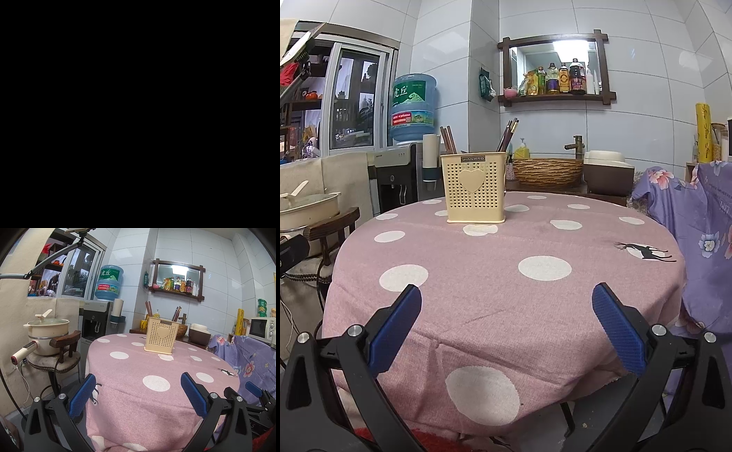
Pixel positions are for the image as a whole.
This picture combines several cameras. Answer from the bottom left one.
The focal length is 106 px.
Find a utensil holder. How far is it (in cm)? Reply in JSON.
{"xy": [161, 337], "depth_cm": 45.8}
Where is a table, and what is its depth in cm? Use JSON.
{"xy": [138, 369], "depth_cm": 30.6}
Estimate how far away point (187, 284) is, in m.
1.088
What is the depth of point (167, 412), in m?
0.160
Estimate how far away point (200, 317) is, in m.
1.215
